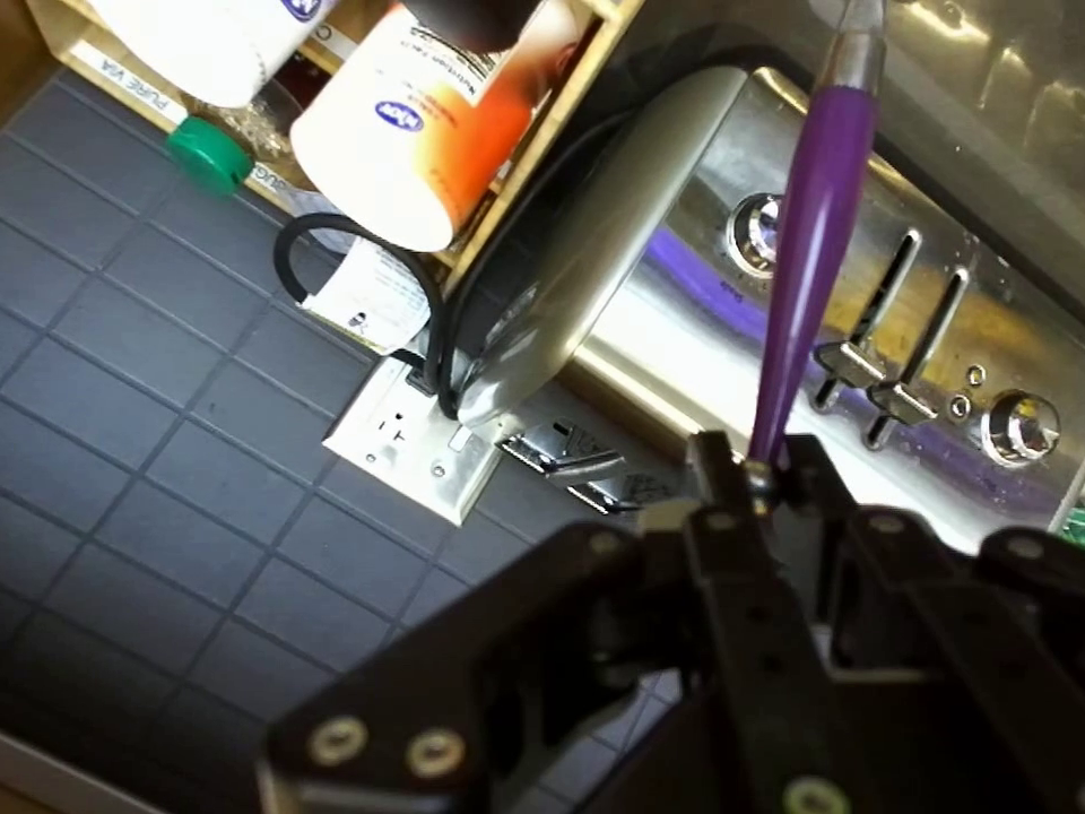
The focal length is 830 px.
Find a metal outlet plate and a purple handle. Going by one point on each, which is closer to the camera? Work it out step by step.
Metal outlet plate: at (391, 433), depth ≈ 59.9 cm
Purple handle: at (833, 148), depth ≈ 13.7 cm
Compare the depths: 13.7 < 59.9
Closer: purple handle
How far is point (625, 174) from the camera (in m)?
0.418
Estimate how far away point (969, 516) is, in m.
0.419
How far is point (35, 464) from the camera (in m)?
0.523
